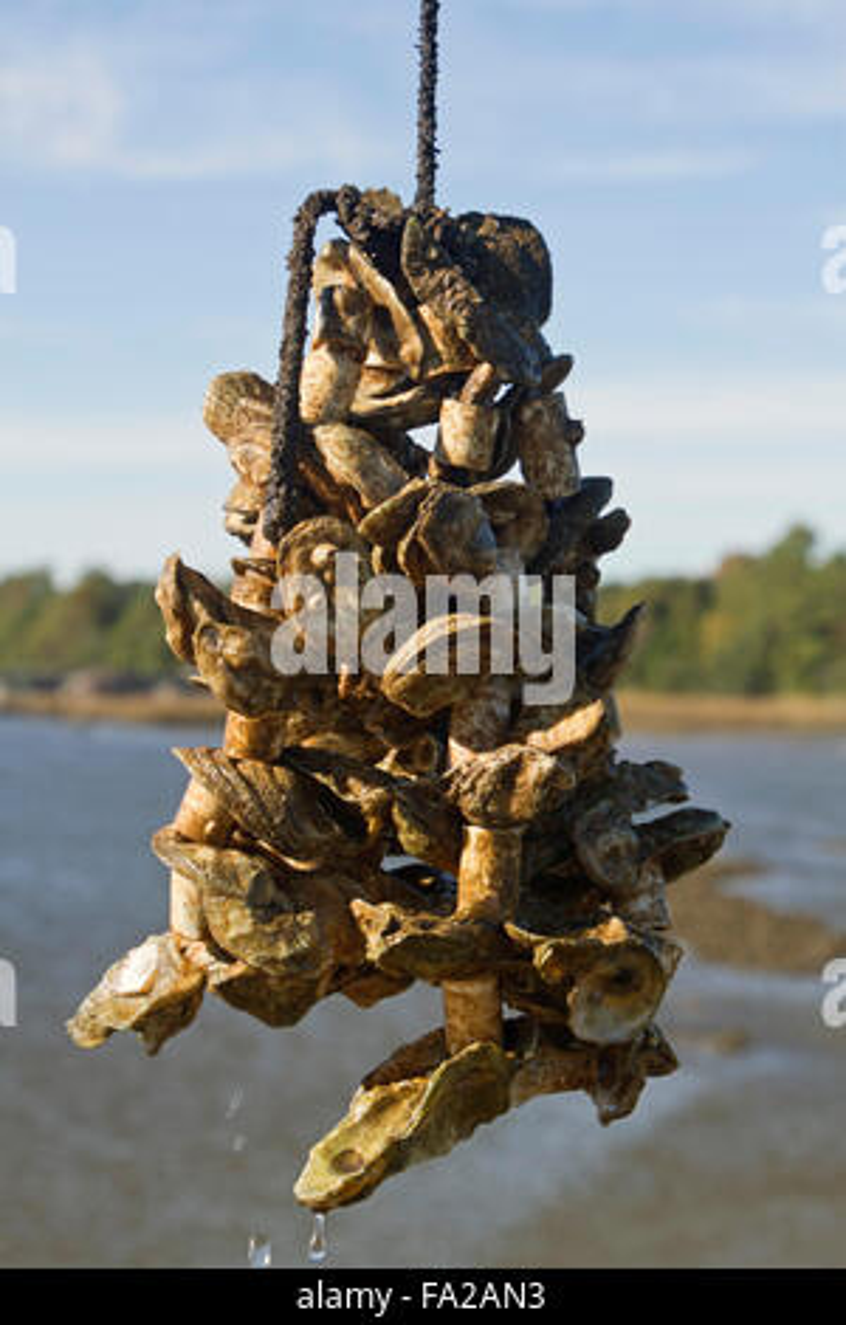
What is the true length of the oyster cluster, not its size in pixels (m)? 0.398 meters
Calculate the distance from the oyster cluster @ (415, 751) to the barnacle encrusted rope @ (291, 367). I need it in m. 0.173 meters
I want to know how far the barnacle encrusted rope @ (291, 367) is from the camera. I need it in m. 1.048 meters
